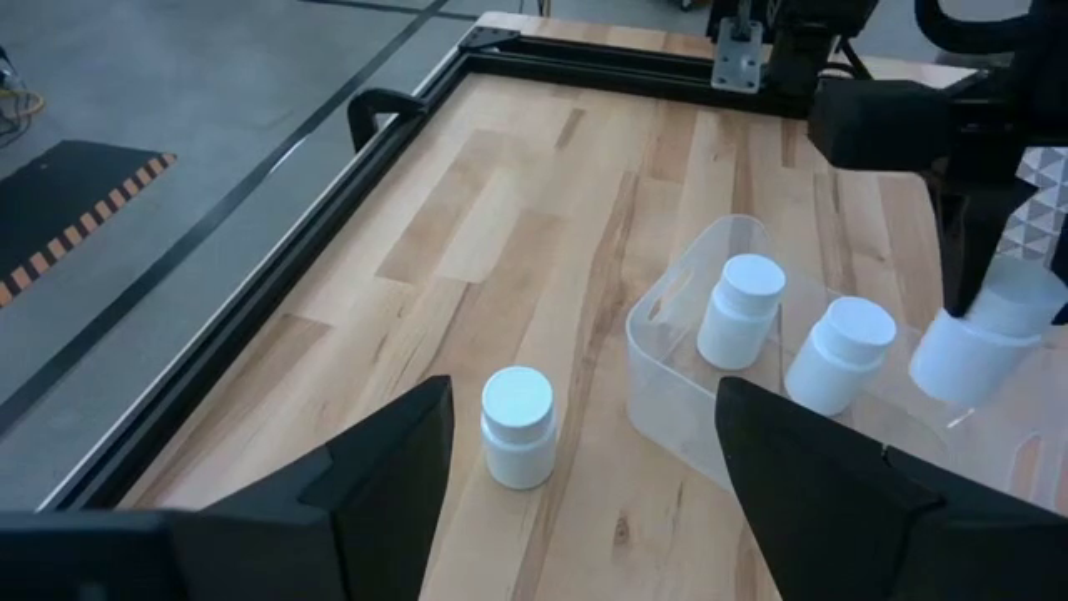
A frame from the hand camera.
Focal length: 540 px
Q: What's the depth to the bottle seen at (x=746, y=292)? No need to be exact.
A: The camera is 32 cm from the bottle seen at (x=746, y=292).
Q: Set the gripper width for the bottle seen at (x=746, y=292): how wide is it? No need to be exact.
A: It measures about 4 cm.
